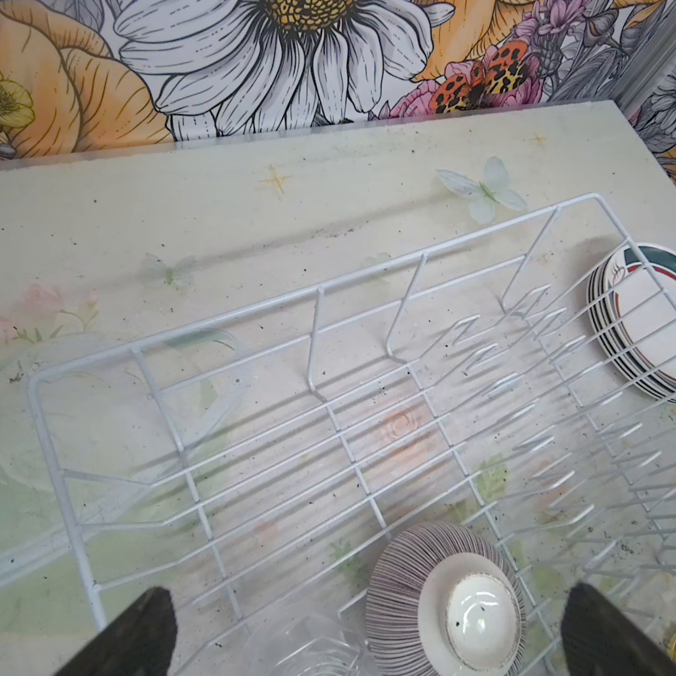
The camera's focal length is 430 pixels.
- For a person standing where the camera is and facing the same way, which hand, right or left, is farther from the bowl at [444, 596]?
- Left
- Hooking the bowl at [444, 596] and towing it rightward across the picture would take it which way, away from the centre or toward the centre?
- Away from the centre
